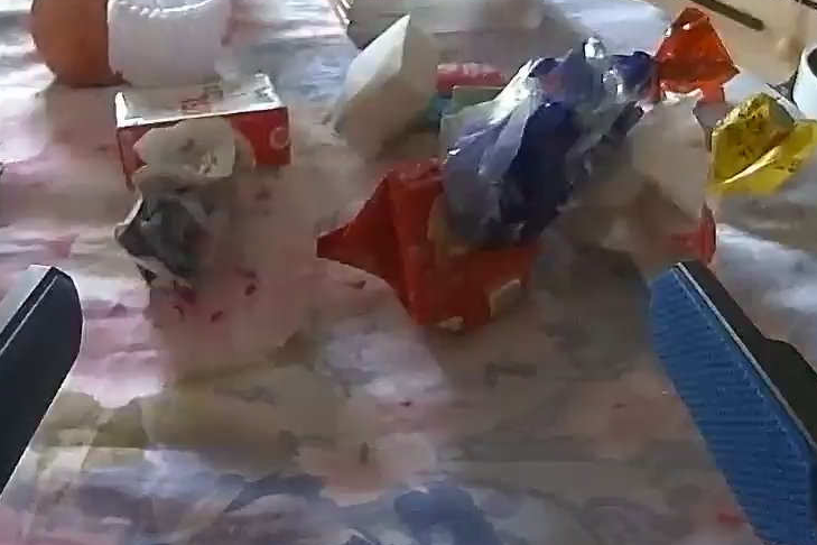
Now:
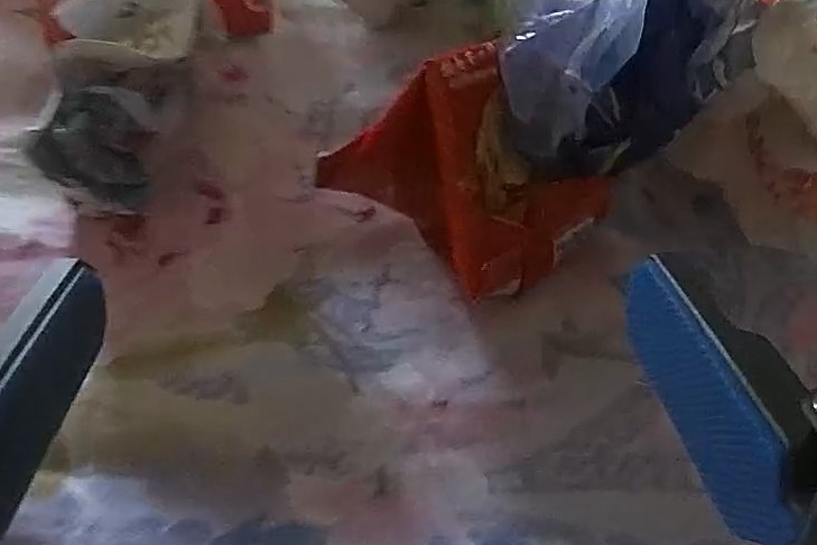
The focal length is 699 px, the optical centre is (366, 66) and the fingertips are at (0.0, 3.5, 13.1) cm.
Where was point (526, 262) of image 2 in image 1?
[465, 308]
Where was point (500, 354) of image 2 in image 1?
[452, 373]
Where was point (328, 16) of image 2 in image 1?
[333, 151]
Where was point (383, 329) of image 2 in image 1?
[370, 358]
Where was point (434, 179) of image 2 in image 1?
[397, 251]
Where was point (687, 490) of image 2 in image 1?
[591, 460]
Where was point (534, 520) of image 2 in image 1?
[471, 477]
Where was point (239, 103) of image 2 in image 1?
[267, 215]
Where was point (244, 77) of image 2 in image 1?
[271, 197]
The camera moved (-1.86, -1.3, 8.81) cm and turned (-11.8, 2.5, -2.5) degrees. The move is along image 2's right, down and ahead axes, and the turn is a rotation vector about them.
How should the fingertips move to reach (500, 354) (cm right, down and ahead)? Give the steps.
Match in image 1: (452, 373)
Lens distortion: large, but it mostly cancels out here
Without the rotation = (452, 373) rotated by (11.8, -2.5, 2.5) degrees = (407, 215)
Disparity in y = 215 - 354 = -139 px
Pixels from centre = 215 - 66 = 149 px
Depth = (focal length * move down - pixels from centre * move ahead) / disparity = (699 * (-1.3) - 149 * 8.81) / (-139) = (-908.7 - 1312.69) / (-139) = -2221.39 / (-139) = 16.0 cm
Right of the camera ~ 3.3 cm
Down from the camera ~ 7.1 cm
From the fingertips = (right, down, depth) - fingertips = (3.3, 7.1, 16.0) - (0.0, 3.5, 13.1) = (3.3, 3.6, 2.9) cm
Between the fingers? no
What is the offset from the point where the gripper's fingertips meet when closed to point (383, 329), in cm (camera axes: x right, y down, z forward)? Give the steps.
Match in image 1: (370, 358)
Lens distortion: too large to triangulate
Depth ~ 17.1 cm
Right of the camera ~ 0.4 cm
Down from the camera ~ 6.8 cm
From the fingertips = (right, down, depth) - fingertips = (0.4, 6.8, 17.1) - (0.0, 3.5, 13.1) = (0.4, 3.3, 4.0) cm
Between the fingers? no
